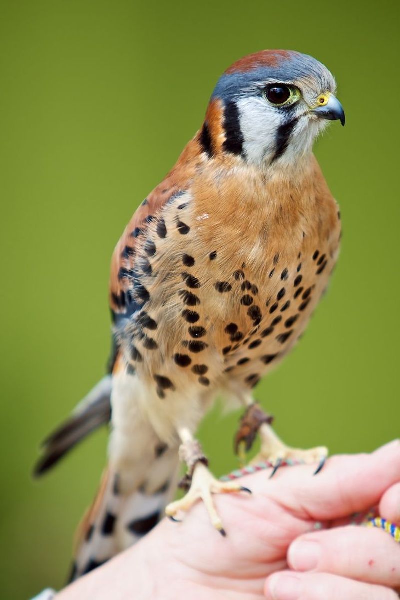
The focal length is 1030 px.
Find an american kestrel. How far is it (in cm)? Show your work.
Pixel: (212, 295)
Endpoints: (75, 576), (302, 54)
Apparent size = sqrt((302 - 75)^2 + (576 - 54)^2) = 569 px
Real size: about 20.5 cm
Distance from the camera = focal length * real size / apparent size = 1030 * 20.5 / 569 = 37.1 cm
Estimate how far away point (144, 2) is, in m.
0.411
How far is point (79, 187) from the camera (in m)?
0.470
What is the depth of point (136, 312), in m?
0.383
